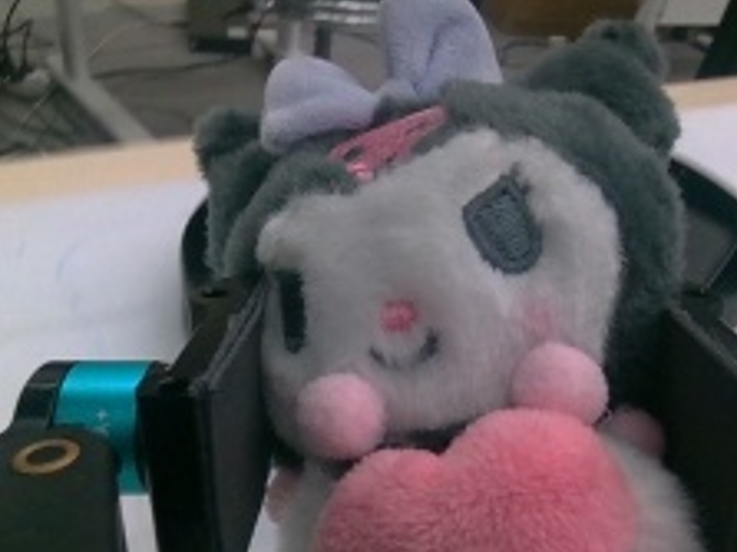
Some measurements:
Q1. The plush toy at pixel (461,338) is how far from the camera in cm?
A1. Approximately 8.9 cm.

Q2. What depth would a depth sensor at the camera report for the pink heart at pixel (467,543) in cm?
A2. Approximately 6.6 cm.

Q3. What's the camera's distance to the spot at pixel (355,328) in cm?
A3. Approximately 9.1 cm.

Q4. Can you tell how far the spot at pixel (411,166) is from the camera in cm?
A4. Approximately 9.8 cm.

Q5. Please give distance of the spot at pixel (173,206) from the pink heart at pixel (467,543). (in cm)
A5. Approximately 31.5 cm.

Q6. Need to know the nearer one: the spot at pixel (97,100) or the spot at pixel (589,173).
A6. The spot at pixel (589,173).

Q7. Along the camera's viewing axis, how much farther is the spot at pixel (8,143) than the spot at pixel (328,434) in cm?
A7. Approximately 146.4 cm.

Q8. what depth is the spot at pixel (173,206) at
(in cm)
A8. Approximately 35.7 cm.

